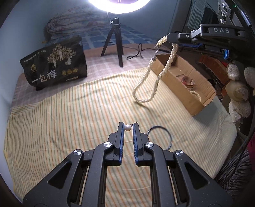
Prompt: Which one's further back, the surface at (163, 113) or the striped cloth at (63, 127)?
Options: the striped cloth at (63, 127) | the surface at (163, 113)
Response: the surface at (163, 113)

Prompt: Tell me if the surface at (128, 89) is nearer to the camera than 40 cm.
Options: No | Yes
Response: Yes

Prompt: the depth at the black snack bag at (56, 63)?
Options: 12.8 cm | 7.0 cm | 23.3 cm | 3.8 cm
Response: 23.3 cm

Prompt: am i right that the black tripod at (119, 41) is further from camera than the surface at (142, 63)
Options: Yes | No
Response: No

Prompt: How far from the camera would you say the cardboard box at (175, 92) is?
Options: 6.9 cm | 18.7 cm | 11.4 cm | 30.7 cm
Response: 30.7 cm

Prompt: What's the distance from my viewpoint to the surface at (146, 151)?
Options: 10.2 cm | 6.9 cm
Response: 6.9 cm

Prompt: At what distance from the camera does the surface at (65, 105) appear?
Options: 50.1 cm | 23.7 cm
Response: 23.7 cm

